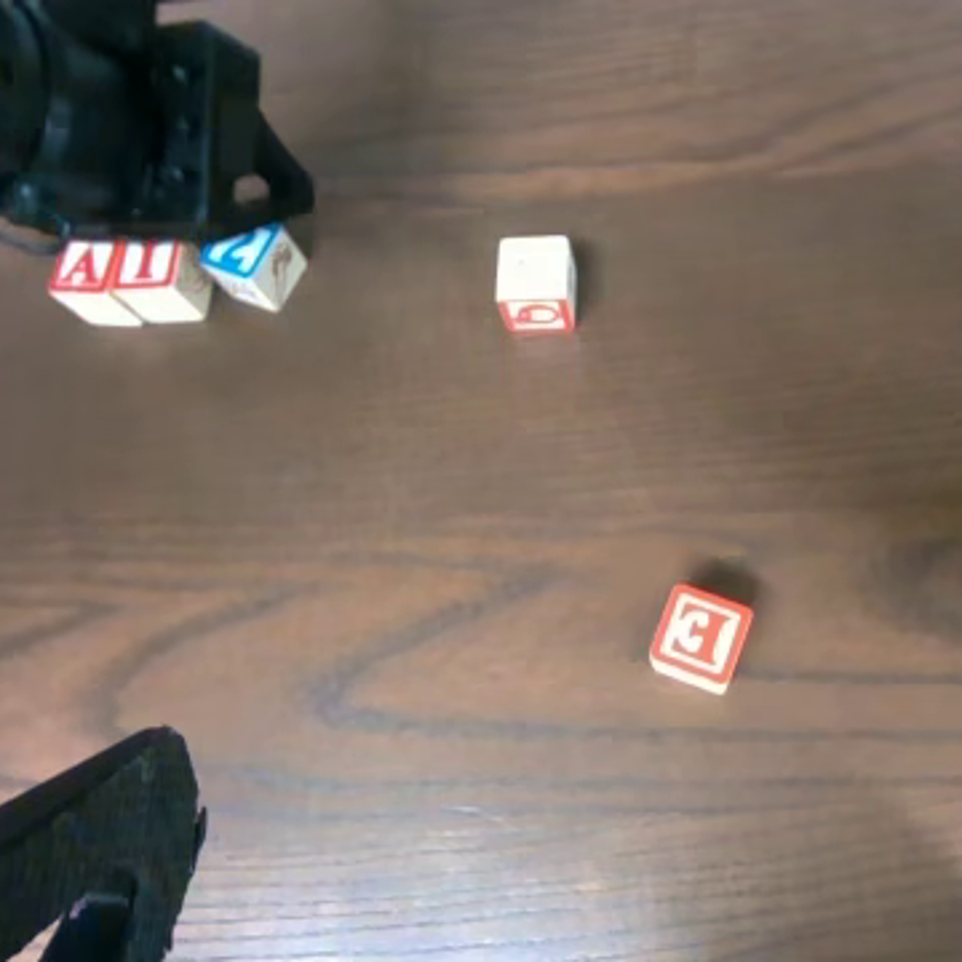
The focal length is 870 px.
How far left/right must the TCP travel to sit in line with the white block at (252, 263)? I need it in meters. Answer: In the left-right direction, the white block at (252, 263) is displaced from the claw by 0.158 m left.
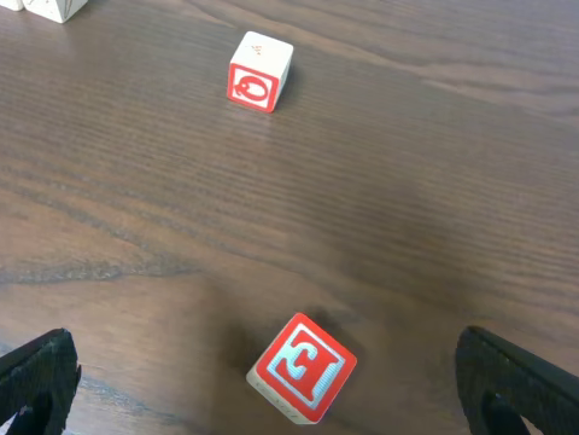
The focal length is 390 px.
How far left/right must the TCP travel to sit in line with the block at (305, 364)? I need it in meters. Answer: In the left-right direction, the block at (305, 364) is displaced from the claw by 0.017 m right.
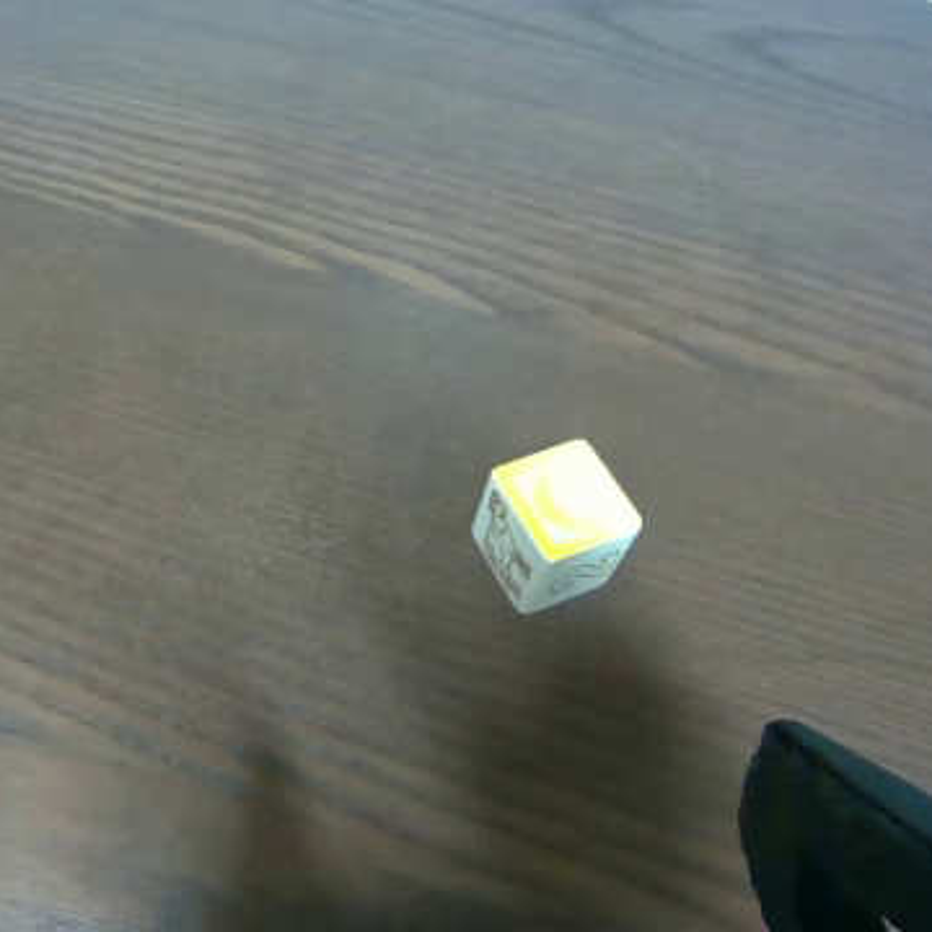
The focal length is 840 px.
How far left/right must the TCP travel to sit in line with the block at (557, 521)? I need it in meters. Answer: In the left-right direction, the block at (557, 521) is displaced from the claw by 0.051 m right.
